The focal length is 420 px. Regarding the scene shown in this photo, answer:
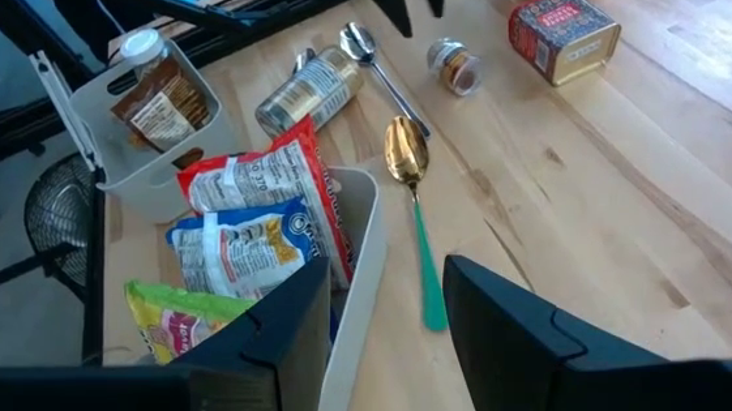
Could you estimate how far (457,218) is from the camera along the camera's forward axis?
372 millimetres

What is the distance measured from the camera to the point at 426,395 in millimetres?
302

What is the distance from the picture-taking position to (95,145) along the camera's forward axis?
45.4cm

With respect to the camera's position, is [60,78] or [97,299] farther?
[60,78]

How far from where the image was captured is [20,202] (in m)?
1.84

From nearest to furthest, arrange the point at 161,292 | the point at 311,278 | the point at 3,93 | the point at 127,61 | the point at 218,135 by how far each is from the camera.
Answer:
the point at 311,278 < the point at 161,292 < the point at 218,135 < the point at 127,61 < the point at 3,93

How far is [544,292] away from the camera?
0.32 m

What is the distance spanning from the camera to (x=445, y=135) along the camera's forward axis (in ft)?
1.39

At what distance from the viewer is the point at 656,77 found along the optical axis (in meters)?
0.40

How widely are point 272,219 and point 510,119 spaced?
25.8 centimetres

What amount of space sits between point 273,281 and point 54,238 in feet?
3.42

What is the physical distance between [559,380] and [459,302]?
0.04 meters

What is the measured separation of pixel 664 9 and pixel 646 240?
279 mm

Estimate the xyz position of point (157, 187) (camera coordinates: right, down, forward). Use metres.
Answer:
(-0.198, -0.017, 0.399)

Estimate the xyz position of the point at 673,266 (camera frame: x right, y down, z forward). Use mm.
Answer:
(223, 45, 311)

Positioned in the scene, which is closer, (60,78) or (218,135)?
(218,135)

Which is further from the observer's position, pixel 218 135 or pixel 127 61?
pixel 127 61

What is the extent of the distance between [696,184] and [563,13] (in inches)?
7.76

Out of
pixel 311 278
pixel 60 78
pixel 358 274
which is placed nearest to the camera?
pixel 311 278

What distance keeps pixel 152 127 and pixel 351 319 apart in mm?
266

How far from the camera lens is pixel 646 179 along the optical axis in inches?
13.85

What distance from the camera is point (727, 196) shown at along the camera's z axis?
330 mm

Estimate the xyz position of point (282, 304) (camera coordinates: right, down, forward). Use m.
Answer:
(-0.015, 0.018, 0.078)
